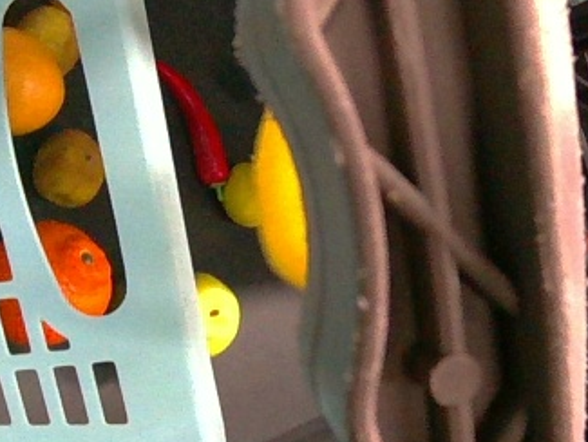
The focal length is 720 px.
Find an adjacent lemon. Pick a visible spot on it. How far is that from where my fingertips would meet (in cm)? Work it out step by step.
Where the fingertips would meet: pixel (427, 418), depth ~ 10.2 cm
Adjacent lemon: pixel (69, 163), depth ~ 56.6 cm
Forward = object depth - fingertip depth = 56.6 - 10.2 = 46.4 cm
Right of the fingertips ~ -24.1 cm
Down from the fingertips ~ -10.2 cm
Distance = sqrt(forward**2 + right**2 + down**2) = sqrt(46.4**2 + (-24.1)**2 + (-10.2)**2) = 53.3 cm
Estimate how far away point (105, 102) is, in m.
0.216
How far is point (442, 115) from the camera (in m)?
0.065
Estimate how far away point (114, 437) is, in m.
0.233
